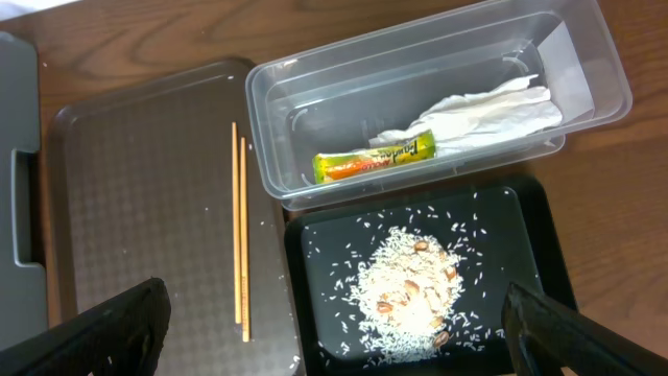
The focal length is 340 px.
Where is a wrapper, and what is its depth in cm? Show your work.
Pixel: (373, 160)
Endpoints: (314, 170), (434, 144)
Size in the image = √((434 − 314)² + (170 − 144)²) = 123 px
Physical size ≈ 13.2 cm
Depth = focal length × physical size / size in the image = 340 × 13.2 / 123 = 36.5 cm
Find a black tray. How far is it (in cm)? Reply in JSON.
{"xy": [312, 240], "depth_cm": 39.2}
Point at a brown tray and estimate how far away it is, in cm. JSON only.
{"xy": [137, 209], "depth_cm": 42.8}
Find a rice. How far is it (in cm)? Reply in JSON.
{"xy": [406, 287], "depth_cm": 36.9}
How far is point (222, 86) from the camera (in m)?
0.434
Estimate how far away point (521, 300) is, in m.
0.087
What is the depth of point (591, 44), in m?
0.296
